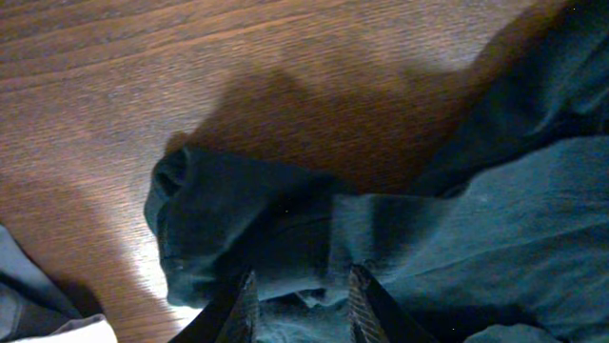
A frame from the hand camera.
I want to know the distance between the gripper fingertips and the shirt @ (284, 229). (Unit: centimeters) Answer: ~3.8cm
